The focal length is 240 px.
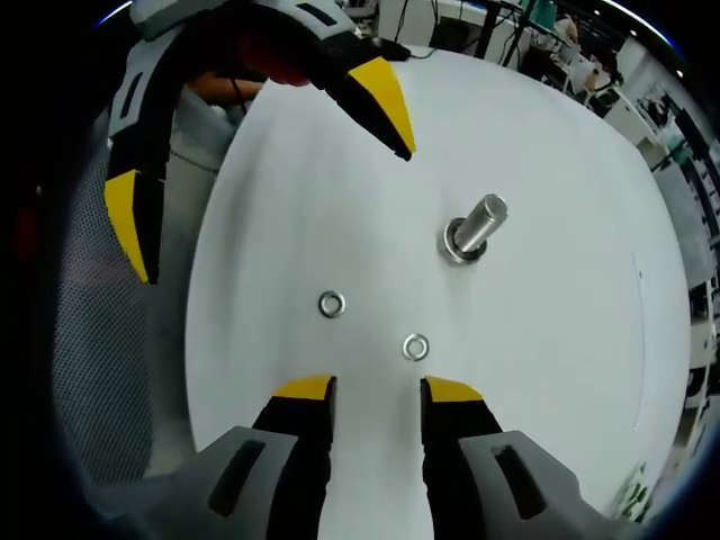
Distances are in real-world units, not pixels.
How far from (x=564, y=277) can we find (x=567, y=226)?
65 mm

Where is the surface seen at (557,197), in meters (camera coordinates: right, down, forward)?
(0.221, -0.092, 0.204)

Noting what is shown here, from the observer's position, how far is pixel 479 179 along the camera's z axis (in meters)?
0.20

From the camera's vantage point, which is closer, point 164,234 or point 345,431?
point 345,431

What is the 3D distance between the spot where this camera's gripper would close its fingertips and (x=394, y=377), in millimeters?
34

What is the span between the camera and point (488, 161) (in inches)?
8.31

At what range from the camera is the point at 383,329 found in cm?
16.4

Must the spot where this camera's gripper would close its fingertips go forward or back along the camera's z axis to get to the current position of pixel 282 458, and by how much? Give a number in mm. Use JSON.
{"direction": "back", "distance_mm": 76}

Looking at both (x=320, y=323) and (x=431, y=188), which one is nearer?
(x=320, y=323)

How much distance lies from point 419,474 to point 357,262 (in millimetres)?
174

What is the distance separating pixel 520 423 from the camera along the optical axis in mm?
142

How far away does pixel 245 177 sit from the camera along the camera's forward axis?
0.20 metres

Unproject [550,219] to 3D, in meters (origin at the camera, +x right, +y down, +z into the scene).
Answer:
(0.193, -0.059, 0.195)

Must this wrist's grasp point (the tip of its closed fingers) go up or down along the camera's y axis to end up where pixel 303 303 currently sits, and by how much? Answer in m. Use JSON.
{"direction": "up", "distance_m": 0.042}

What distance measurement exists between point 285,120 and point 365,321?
240mm

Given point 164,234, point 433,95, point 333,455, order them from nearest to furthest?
point 333,455
point 164,234
point 433,95

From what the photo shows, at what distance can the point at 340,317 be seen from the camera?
166 millimetres

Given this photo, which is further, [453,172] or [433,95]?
[433,95]

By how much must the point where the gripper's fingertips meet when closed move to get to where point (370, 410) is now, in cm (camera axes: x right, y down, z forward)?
(-0.3, 3.2, 2.3)

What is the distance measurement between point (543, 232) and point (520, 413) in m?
0.17

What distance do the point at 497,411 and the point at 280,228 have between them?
0.23m

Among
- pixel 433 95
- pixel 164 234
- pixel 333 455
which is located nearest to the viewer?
pixel 333 455

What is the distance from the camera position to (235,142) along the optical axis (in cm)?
21.6

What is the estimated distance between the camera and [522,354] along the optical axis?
15.9 centimetres

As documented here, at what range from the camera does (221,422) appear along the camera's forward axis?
0.14 metres

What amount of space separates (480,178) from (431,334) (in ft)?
0.52

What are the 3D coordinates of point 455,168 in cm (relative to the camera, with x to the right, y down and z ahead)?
(8.4, -10.5, 20.6)
